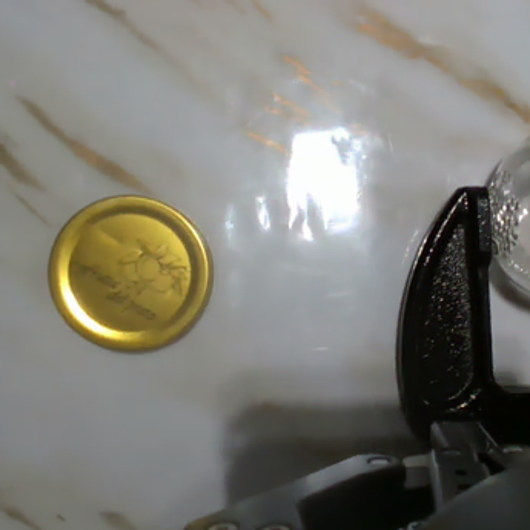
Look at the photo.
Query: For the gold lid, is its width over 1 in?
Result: yes
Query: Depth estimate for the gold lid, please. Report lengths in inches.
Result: 12.5 in
